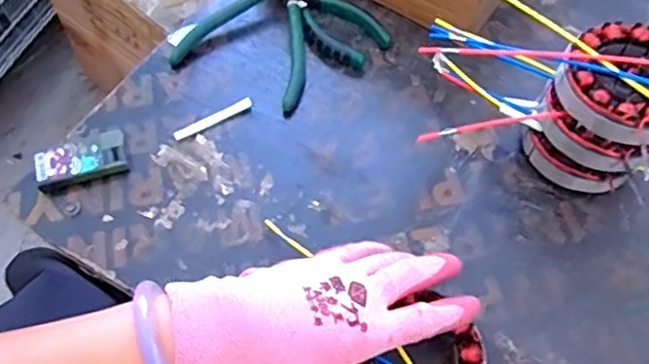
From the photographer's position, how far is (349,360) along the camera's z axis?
1.090 ft

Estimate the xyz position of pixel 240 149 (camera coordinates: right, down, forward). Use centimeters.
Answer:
(-6.6, -2.6, 48.2)

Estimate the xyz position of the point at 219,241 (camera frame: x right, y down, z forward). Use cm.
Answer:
(-7.6, 4.3, 44.3)

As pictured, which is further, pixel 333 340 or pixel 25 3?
pixel 25 3

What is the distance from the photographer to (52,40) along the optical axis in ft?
4.034

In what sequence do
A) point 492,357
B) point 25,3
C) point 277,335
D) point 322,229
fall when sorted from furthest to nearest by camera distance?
point 25,3 > point 322,229 > point 492,357 > point 277,335

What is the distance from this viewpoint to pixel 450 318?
35.6 centimetres

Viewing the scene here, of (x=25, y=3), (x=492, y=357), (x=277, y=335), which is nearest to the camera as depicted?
(x=277, y=335)

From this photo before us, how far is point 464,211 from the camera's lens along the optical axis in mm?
456

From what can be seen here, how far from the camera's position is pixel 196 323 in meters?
0.299

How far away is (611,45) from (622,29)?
0.042ft

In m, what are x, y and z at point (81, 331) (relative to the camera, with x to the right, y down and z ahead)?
(-0.130, 0.080, 0.326)

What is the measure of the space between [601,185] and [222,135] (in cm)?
28.9

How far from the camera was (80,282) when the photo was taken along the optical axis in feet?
1.352

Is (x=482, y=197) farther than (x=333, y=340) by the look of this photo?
Yes

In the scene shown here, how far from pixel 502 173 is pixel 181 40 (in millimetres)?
289

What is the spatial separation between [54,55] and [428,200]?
103.3 cm

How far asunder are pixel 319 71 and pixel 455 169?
0.142 m

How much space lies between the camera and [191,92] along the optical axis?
0.506 metres

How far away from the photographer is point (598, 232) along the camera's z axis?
1.474ft

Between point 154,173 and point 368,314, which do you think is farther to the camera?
point 154,173

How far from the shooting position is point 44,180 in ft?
1.491

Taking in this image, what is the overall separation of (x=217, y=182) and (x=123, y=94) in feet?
0.382
